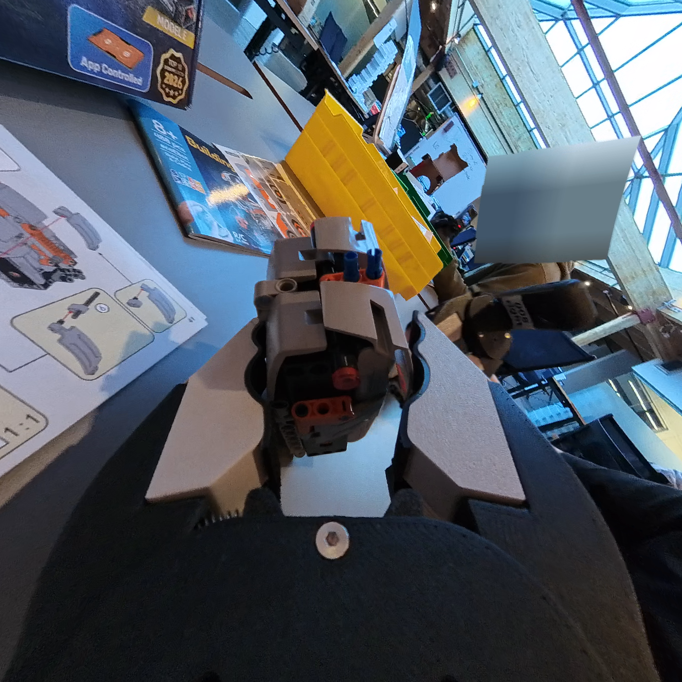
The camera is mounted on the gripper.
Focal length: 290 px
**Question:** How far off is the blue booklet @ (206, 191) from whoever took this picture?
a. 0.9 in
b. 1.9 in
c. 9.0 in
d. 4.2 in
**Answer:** c. 9.0 in

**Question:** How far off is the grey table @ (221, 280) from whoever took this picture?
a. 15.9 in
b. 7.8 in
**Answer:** b. 7.8 in

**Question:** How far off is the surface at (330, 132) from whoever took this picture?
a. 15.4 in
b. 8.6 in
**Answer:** a. 15.4 in

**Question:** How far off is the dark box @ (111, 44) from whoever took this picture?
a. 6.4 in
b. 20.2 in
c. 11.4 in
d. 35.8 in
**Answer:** a. 6.4 in

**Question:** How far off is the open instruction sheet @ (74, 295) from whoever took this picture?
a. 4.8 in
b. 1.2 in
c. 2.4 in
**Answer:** a. 4.8 in

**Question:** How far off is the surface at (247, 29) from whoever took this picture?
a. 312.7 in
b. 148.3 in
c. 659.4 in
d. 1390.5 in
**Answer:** b. 148.3 in

